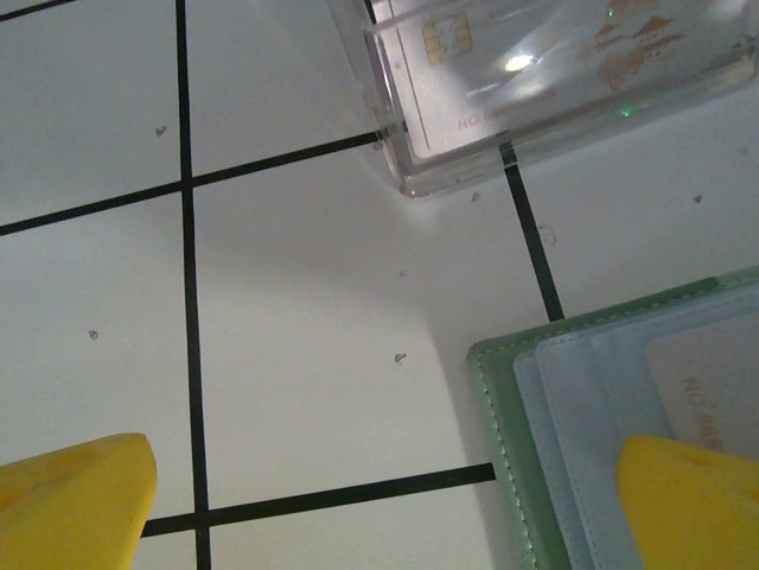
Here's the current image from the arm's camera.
### My camera shows the chip card at 474,71; should I move up or down in this frame to point straight at it?
up

### How far off is the pale lettered card at 712,380 from the hand's fingertips?
about 2.9 inches

### Does reaching the thin flat bifold card holder at 504,438 mean moving the hand left or right?
right

### How far does the hand need to go straight ahead to be even with the chip card at 474,71?
about 2.3 inches

### Where does the chip card at 474,71 sit, left or right, with respect to the gripper?
right

